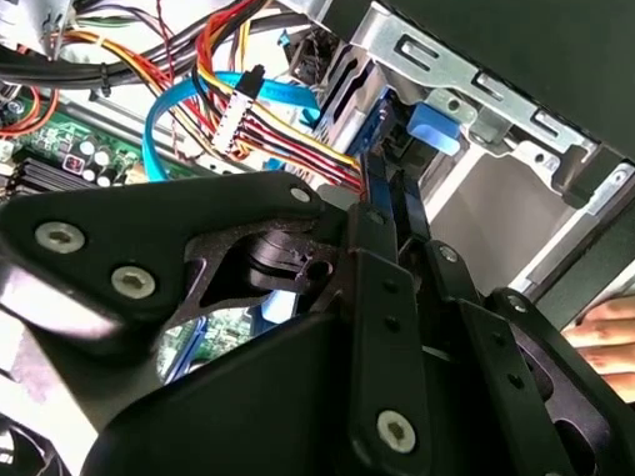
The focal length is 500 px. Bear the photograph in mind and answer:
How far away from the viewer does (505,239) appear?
0.718ft

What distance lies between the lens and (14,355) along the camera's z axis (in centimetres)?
7.4

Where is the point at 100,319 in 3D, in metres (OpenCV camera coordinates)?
(-0.029, 0.011, 0.068)

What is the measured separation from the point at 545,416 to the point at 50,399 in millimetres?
74

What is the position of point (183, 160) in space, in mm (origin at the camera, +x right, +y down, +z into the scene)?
(-86, -50, 320)

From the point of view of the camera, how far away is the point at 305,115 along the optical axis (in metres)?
0.224

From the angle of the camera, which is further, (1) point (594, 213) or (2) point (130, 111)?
(2) point (130, 111)

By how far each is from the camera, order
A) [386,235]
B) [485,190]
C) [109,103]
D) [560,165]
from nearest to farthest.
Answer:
1. [386,235]
2. [560,165]
3. [485,190]
4. [109,103]

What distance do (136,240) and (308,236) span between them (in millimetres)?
42

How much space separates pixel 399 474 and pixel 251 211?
0.056 m

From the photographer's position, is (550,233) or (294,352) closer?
(294,352)

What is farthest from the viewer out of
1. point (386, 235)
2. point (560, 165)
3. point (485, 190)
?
point (485, 190)

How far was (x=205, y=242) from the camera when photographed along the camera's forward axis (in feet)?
0.297

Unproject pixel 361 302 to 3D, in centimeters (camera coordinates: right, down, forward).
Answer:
(0.8, 1.1, 8.6)

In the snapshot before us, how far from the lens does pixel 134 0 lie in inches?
10.68

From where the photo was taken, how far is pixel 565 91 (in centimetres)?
13.2

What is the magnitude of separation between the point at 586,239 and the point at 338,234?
0.098 meters

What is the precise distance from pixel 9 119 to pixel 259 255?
0.258 meters

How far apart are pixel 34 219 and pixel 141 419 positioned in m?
0.034

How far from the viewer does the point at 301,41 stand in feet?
0.864

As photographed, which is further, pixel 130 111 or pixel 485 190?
pixel 130 111

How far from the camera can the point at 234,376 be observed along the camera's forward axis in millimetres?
72

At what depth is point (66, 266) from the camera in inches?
2.74
